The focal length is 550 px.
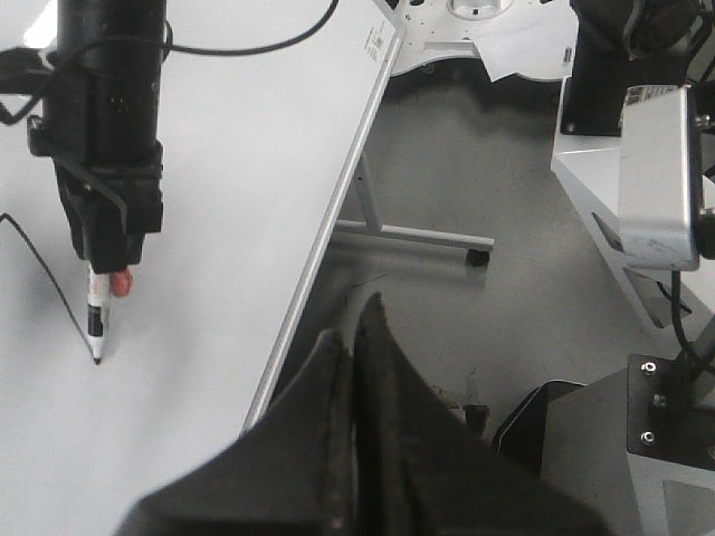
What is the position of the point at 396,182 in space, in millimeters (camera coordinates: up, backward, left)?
(184, -1654, -114)

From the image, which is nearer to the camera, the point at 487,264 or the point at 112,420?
the point at 112,420

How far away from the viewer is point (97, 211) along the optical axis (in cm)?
35.1

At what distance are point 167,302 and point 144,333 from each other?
3.2cm

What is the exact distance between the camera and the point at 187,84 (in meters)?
0.513

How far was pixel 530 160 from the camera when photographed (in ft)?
5.298

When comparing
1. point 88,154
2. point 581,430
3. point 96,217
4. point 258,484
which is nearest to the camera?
point 258,484

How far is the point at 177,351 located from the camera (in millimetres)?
473

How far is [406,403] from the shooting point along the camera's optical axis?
3.46 inches

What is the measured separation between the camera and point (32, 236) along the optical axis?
411mm

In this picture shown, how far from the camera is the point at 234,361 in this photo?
51.3 cm

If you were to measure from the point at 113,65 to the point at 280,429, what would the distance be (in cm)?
27.4

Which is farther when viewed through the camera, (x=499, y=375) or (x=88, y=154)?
(x=499, y=375)

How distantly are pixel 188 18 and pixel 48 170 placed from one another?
0.204 m

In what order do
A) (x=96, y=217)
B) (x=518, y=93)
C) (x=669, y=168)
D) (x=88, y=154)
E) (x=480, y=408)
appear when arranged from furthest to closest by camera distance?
1. (x=518, y=93)
2. (x=480, y=408)
3. (x=96, y=217)
4. (x=88, y=154)
5. (x=669, y=168)

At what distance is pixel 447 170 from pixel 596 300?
0.568 m

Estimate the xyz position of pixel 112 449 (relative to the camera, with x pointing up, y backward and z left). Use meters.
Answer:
(-0.159, -0.426, 0.190)

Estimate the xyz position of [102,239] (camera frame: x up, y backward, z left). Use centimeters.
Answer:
(0.3, -36.6, 17.0)

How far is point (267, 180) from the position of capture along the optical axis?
1.856 ft

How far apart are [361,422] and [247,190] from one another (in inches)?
18.18

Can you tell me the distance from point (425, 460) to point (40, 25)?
494 millimetres

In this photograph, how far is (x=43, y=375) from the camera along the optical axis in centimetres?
39.9

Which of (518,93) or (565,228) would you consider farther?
(518,93)
